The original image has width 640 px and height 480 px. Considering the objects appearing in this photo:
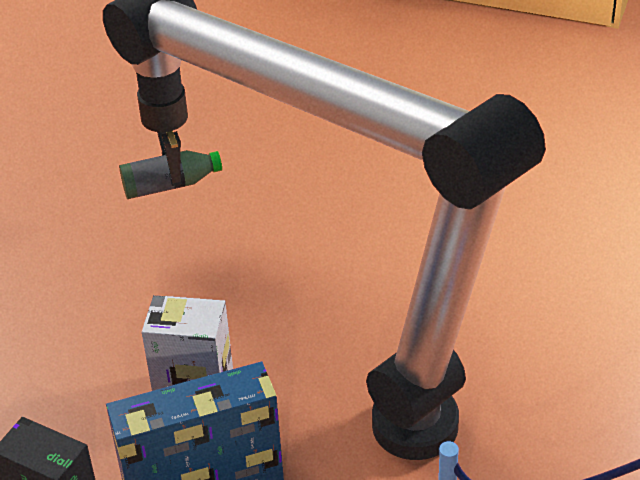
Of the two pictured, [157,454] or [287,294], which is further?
[287,294]

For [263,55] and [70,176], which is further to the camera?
[70,176]

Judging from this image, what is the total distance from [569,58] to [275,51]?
0.947 meters

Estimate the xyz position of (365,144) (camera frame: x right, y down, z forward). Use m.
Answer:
(0.075, -0.157, 2.334)

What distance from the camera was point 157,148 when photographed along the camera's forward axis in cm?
234.5

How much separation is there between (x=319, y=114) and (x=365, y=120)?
0.085 meters

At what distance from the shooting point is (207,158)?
6.795 ft

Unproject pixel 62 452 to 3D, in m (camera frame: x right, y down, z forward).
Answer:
(-0.324, 0.267, 1.789)

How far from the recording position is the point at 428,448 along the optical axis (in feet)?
6.042

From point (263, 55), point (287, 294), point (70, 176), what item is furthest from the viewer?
point (70, 176)

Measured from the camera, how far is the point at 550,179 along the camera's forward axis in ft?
7.397

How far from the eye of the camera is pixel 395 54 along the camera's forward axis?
251.1 centimetres

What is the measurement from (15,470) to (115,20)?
593 mm

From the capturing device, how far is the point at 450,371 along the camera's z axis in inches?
71.25

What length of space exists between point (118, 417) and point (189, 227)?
21.81 inches

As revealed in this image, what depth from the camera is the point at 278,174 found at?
2287 mm

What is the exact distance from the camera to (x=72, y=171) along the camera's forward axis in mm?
2310
